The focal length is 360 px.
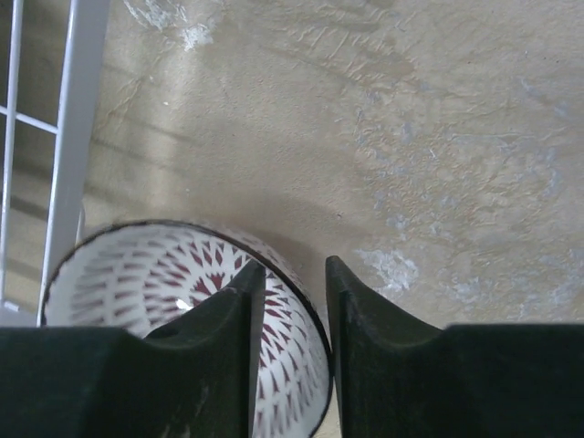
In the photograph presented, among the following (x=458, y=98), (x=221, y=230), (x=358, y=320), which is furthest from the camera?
(x=221, y=230)

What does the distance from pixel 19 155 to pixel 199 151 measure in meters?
0.098

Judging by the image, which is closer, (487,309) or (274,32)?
(274,32)

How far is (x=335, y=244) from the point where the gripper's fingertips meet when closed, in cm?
3.1

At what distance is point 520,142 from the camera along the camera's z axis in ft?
0.482

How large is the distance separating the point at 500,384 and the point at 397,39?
14.2 cm

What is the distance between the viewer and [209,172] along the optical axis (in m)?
0.171

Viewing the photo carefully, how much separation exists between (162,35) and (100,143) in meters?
0.061

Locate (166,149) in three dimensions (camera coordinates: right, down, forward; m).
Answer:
(-0.063, -0.036, 0.170)

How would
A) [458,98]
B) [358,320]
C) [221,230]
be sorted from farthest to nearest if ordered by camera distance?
[221,230], [458,98], [358,320]

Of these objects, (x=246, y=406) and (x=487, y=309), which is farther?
(x=487, y=309)

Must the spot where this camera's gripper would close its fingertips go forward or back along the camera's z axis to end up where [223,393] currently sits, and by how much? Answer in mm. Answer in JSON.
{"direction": "back", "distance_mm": 91}

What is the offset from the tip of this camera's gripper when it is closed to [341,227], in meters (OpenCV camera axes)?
(0.022, -0.014, 0.021)

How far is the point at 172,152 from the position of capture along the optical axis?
6.70 inches

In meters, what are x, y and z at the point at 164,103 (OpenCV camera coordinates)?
(-0.061, -0.055, 0.163)

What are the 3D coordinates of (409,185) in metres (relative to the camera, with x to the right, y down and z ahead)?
(0.049, -0.017, 0.159)

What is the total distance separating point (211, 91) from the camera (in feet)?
0.520

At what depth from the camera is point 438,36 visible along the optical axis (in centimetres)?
13.9

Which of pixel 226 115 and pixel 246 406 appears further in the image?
pixel 226 115

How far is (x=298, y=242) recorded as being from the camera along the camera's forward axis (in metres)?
0.176

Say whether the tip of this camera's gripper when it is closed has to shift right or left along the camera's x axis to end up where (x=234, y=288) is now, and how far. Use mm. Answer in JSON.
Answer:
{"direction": "left", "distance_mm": 17}

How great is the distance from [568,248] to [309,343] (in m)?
0.124

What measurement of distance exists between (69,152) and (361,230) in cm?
12.2

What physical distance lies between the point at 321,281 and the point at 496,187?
0.298 ft

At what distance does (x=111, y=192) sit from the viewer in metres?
0.182

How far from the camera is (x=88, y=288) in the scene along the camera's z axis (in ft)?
0.504

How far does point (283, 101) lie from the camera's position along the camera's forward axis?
15.5 centimetres
